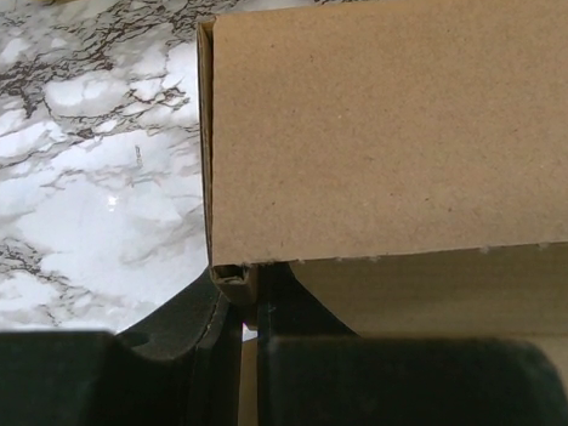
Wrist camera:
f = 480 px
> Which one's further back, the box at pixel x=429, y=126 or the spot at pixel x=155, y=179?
The spot at pixel x=155, y=179
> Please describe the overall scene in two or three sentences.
A plain brown cardboard object, apparently a box with a flap, occupies the right side of the view. It rests on a white surface with dark, marble-like veining. The dark fingers of a gripper extend from the bottom of the image towards the edge of the cardboard.
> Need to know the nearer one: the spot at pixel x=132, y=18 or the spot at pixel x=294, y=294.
The spot at pixel x=294, y=294
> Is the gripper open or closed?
Nearly or fully closed
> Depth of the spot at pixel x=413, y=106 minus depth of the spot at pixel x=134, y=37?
Roughly -12.4 centimeters
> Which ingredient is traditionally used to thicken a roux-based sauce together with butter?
Flour
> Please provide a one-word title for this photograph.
Cardboard
